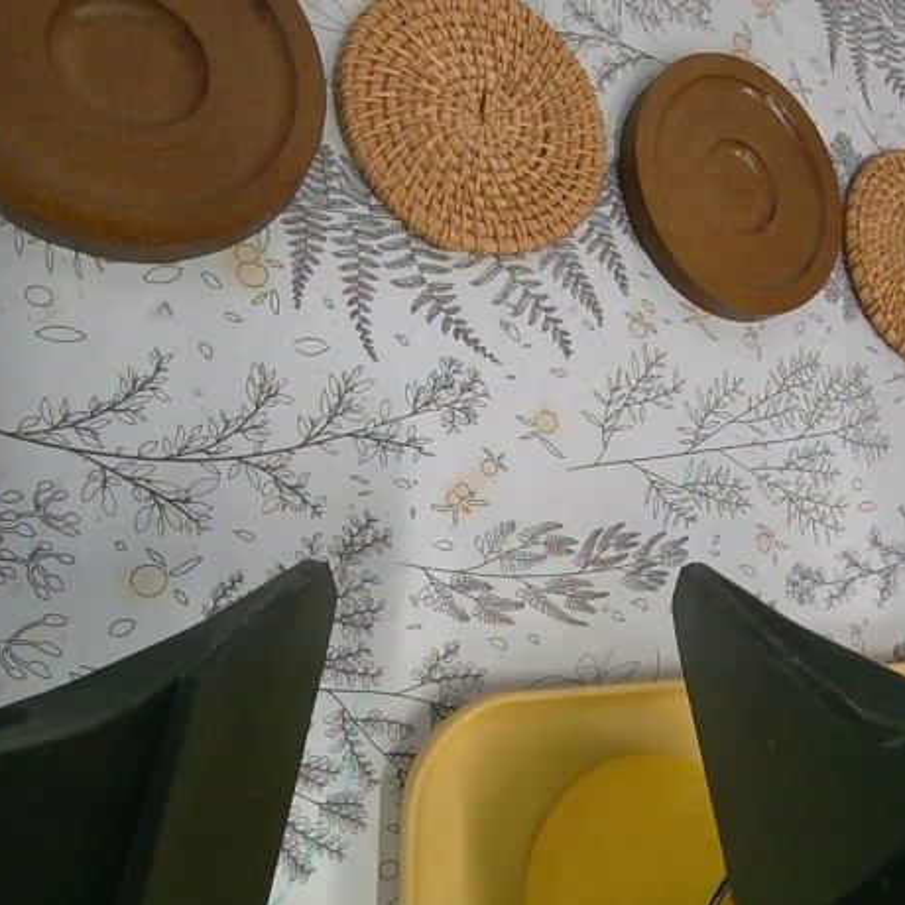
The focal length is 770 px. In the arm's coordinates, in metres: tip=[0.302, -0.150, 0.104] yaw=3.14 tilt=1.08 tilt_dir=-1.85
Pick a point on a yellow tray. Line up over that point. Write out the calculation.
Yellow tray: at (490, 776)
Spot straight below the gripper: (363, 582)
Offset right in the picture ≈ 0.042 m
Offset up in the picture ≈ -0.061 m
Picture right, in the arm's axes = (cos(yaw), sin(yaw)) = (cos(3.14), sin(3.14)) = (-1.000, 0.002)
Picture up, in the arm's axes = (-sin(yaw), cos(yaw)) = (-0.002, -1.000)
Move = offset right × picture right + offset up × picture up = 0.042 × (-1.000, 0.002) + (-0.061) × (-0.002, -1.000) = (-0.042, 0.061) m
Goal = tip + move = (0.302, -0.150) + (-0.042, 0.061) = (0.260, -0.089) m
Distance to move = √((-0.042)² + 0.061²) = 0.074 m
Lined up before the move (within 0.02 m)? 0.074 ≥ 0.02, so no
